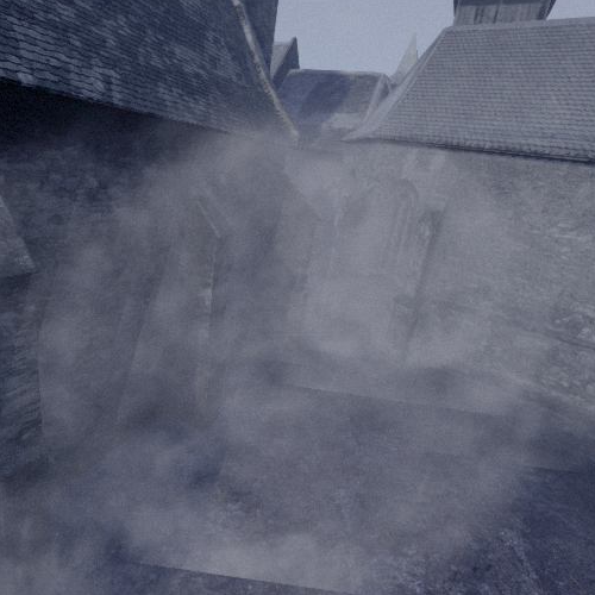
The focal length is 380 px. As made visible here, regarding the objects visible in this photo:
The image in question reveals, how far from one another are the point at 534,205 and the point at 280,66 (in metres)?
17.1

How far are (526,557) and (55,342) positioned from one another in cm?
939

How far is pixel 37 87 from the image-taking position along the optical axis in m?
4.41

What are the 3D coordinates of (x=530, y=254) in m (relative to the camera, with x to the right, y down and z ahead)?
(7.28, -1.41, 12.20)

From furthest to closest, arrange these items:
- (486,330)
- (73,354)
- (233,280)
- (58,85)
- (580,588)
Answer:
(486,330) → (233,280) → (580,588) → (73,354) → (58,85)

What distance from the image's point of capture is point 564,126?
37.5 feet

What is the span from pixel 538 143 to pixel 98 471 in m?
14.4

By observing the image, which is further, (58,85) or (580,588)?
(580,588)

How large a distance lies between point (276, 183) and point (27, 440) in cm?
894

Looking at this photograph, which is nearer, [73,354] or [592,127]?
[73,354]

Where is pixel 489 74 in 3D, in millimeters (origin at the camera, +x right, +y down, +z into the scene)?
(6723, -7868, 13168)

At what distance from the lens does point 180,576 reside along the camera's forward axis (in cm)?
625

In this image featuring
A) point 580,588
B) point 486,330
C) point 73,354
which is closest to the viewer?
point 73,354

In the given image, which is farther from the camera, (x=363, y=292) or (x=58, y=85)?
(x=363, y=292)

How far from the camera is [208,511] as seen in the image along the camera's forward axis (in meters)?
7.39

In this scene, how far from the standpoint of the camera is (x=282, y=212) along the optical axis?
39.0 feet

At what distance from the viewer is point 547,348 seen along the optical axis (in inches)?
487

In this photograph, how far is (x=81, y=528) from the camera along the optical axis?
6648mm

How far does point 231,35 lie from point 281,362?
998 cm

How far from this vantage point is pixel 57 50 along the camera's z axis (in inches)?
192

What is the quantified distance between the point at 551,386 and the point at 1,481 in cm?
1414

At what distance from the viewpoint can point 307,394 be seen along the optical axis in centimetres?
1146

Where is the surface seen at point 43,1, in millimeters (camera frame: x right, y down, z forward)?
(-3632, -4225, 5032)
